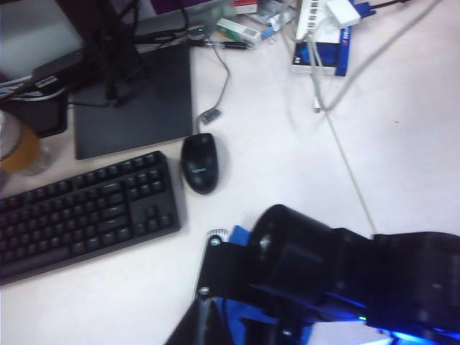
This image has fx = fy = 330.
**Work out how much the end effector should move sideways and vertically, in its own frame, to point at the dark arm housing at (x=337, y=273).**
right by 71 millimetres, down by 74 millimetres

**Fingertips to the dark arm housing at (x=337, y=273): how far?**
around 133 millimetres

